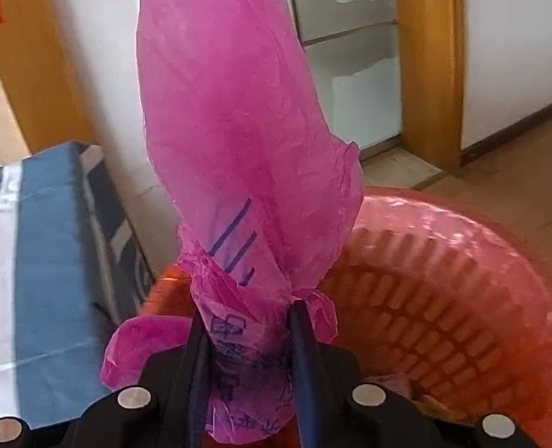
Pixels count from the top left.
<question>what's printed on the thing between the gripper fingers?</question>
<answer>blue lines and lettering</answer>
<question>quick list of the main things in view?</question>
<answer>pink plastic bag, red basket, blue and white fabric, black gripper</answer>
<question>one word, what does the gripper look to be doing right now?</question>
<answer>holding</answer>
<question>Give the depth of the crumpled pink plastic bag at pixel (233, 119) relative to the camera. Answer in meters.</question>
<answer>0.091</answer>
